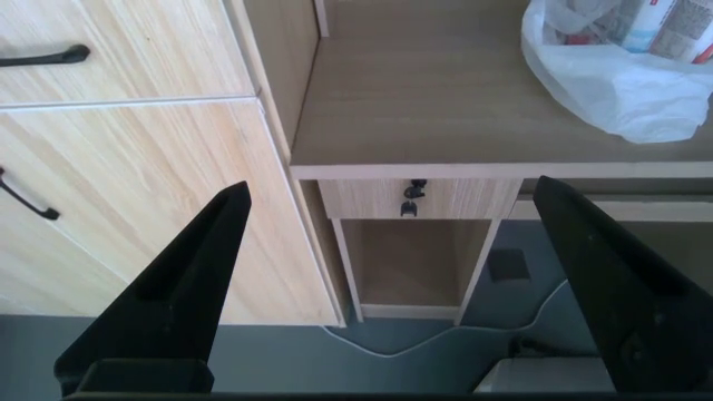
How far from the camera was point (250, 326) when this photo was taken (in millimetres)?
1085

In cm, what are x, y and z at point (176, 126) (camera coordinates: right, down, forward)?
(-21.7, -9.8, 44.0)

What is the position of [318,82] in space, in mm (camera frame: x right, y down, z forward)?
(-62, -202, 592)

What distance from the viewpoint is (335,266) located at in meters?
0.811

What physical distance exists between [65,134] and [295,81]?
0.301m

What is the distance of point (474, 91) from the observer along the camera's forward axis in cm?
55.2

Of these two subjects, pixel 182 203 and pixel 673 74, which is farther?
pixel 182 203

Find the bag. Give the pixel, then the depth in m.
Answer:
[625,78], 0.423 m

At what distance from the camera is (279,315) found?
0.913 m

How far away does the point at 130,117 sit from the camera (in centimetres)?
43.2

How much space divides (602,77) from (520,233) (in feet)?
2.769

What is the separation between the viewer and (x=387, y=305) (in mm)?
951

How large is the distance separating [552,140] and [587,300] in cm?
44.0

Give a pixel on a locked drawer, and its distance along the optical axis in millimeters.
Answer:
[412, 201], 541 millimeters

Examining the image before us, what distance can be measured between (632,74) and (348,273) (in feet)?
1.903

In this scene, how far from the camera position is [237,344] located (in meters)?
1.058

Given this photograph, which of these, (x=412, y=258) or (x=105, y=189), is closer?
(x=105, y=189)

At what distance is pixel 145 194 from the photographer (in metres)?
0.548
